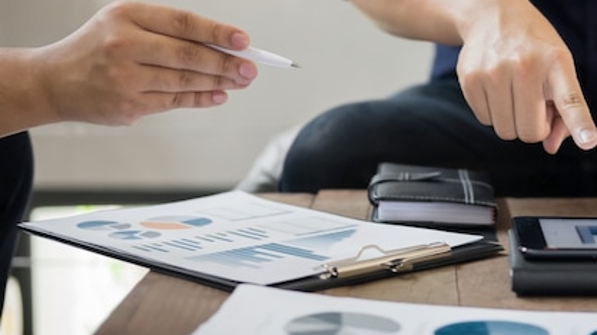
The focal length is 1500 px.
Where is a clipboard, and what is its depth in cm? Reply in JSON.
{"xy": [259, 244], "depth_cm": 109.4}
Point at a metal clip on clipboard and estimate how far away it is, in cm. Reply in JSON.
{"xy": [384, 261], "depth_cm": 102.6}
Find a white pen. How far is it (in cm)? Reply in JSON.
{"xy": [258, 56], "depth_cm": 112.0}
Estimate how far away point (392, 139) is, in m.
1.479
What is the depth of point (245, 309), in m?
0.922
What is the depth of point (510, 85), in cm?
112.2
